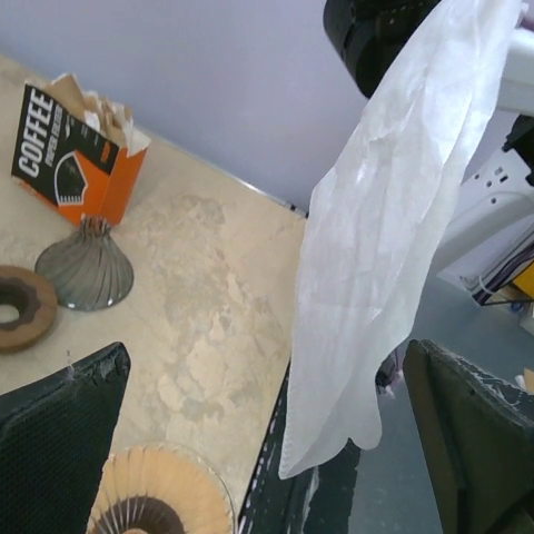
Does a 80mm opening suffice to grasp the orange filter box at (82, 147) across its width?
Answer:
No.
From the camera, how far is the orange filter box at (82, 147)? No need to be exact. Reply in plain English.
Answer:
The orange filter box at (82, 147) has a depth from the camera of 55cm.
